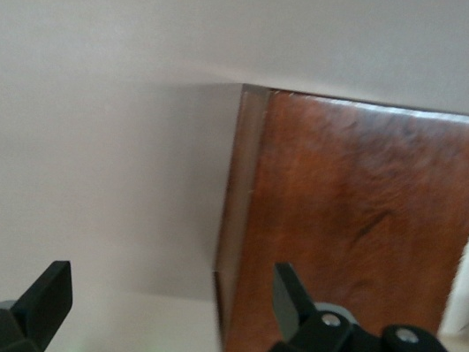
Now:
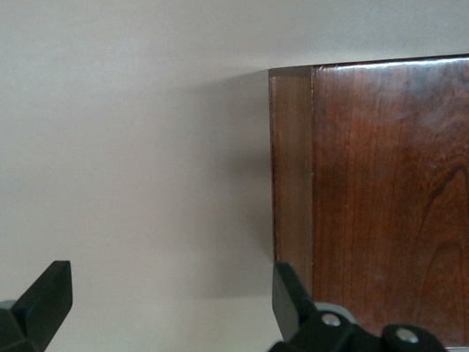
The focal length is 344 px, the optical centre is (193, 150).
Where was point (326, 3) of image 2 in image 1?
[309, 32]
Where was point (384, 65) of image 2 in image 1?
[335, 103]
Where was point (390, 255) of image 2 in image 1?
[311, 282]
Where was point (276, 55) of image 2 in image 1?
[253, 71]
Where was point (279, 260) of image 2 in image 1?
[217, 268]
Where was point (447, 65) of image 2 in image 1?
[393, 114]
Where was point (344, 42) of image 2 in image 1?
[320, 73]
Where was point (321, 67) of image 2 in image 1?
[277, 92]
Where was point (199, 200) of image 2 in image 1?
[152, 195]
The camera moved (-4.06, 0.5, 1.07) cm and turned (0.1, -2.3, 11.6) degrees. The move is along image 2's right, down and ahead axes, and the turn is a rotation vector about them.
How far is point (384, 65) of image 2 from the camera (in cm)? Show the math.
In image 1: (335, 103)
Lens distortion: small
Without the rotation = (335, 103) rotated by (-0.1, 2.3, -11.6) degrees = (339, 73)
Shift in x = 339 - 384 = -45 px
Pixels from centre = 339 - 193 = 146 px
Depth = (focal length * move right - pixels from centre * move ahead) / shift = (344 * (-4.06) - 146 * 1.07) / (-45) = (-1396.64 - 156.22) / (-45) = -1552.86 / (-45) = 34.5 cm
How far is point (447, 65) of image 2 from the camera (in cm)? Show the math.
In image 1: (393, 114)
Lens distortion: small
Without the rotation = (393, 114) rotated by (-0.1, 2.3, -11.6) degrees = (400, 72)
Shift in x = 400 - 447 = -47 px
Pixels from centre = 400 - 193 = 207 px
Depth = (focal length * move right - pixels from centre * move ahead) / shift = (344 * (-4.06) - 207 * 1.07) / (-47) = (-1396.64 - 221.49) / (-47) = -1618.13 / (-47) = 34.4 cm
